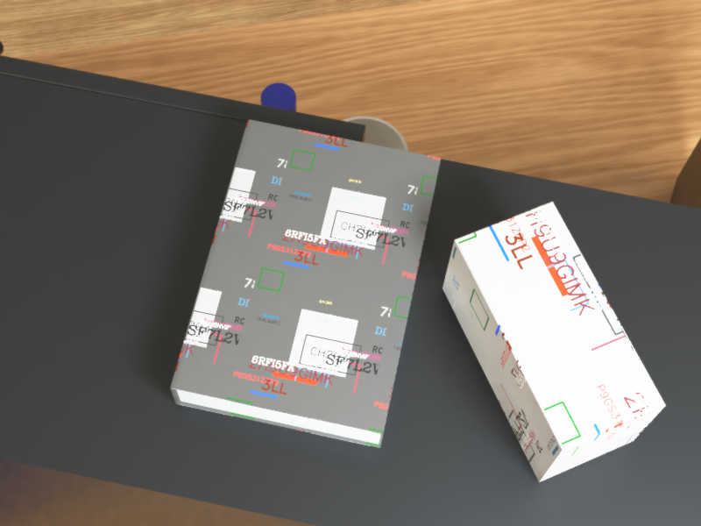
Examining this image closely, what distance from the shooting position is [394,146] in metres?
1.178

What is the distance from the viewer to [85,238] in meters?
0.756

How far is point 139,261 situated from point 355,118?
46.0 cm

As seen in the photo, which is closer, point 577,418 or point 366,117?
point 577,418

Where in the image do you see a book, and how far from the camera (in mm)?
(308, 284), 713 mm

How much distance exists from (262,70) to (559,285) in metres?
0.690

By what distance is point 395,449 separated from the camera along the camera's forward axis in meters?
0.707

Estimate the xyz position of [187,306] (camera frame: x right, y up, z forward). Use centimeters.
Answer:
(-10.1, -2.7, 73.9)

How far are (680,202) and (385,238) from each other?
0.523 meters

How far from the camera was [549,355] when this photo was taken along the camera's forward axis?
653 mm

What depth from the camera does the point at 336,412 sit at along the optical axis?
0.682 meters

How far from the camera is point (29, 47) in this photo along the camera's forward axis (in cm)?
204.7

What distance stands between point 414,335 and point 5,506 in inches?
13.17

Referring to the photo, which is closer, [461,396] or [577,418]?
[577,418]

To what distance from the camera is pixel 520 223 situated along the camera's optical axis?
2.246 feet

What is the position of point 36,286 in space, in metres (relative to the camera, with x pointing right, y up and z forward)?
(-0.195, -0.014, 0.742)

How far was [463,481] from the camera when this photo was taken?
2.296 feet

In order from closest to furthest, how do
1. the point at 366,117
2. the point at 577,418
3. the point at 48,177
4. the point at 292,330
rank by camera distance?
the point at 577,418 < the point at 292,330 < the point at 48,177 < the point at 366,117
